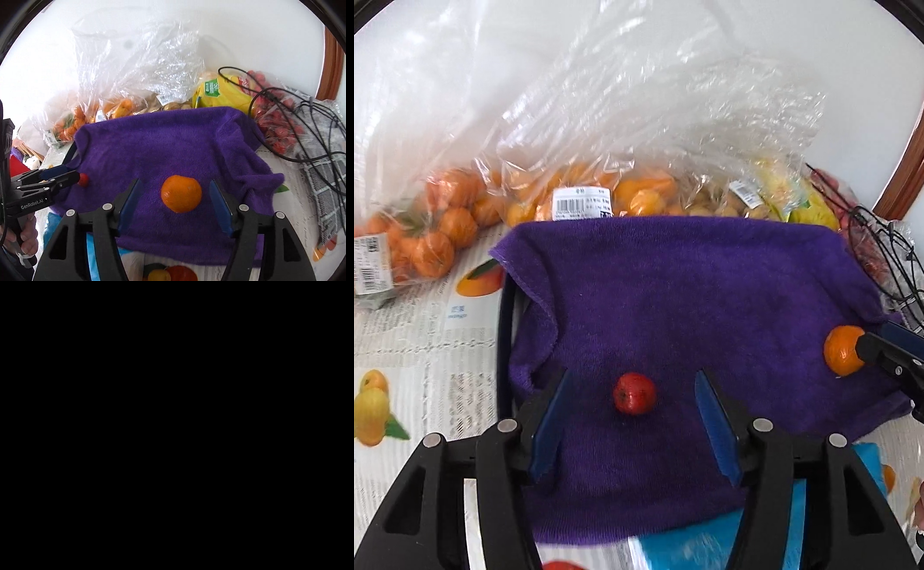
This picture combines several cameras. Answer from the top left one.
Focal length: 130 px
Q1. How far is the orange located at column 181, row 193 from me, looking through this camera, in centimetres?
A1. roughly 12.5 cm

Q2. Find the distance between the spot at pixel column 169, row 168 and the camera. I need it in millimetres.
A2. roughly 191 mm

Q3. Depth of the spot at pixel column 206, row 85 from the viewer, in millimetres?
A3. roughly 223 mm

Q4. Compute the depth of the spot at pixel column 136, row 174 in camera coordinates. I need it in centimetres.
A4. roughly 19.5 cm

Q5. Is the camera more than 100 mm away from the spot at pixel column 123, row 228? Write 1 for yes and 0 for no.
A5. 0

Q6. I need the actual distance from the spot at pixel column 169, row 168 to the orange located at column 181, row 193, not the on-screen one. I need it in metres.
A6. roughly 0.070 m

